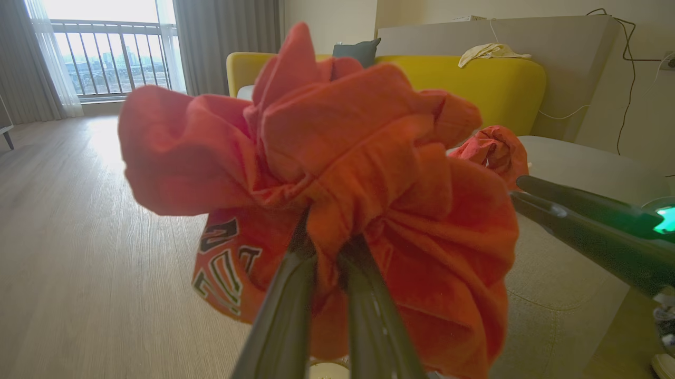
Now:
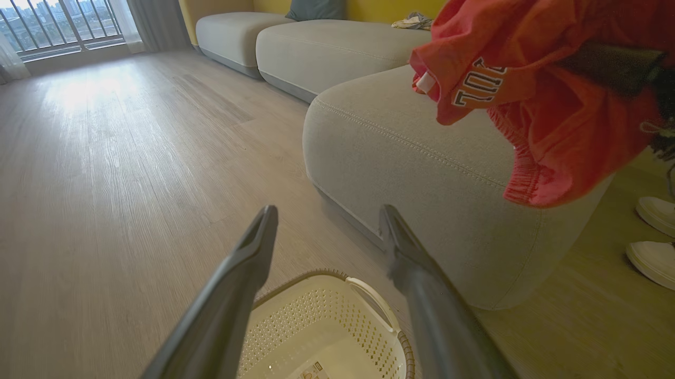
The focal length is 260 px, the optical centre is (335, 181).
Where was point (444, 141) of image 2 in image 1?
hidden
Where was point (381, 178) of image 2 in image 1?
hidden
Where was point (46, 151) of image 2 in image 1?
[82, 189]
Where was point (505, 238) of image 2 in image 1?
[522, 349]
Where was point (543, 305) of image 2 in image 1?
out of view
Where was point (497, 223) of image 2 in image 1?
[513, 332]
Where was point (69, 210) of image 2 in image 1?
[92, 251]
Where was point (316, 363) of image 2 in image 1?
out of view
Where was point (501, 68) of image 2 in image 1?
moved
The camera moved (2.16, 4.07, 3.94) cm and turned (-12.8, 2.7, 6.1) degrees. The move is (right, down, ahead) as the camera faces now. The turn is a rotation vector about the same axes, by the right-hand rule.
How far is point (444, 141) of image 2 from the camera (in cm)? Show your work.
In image 1: hidden, so can't triangulate
Depth by eye ≈ 39.8 cm
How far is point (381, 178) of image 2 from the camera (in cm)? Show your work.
In image 1: hidden, so can't triangulate
Depth by eye ≈ 47.6 cm
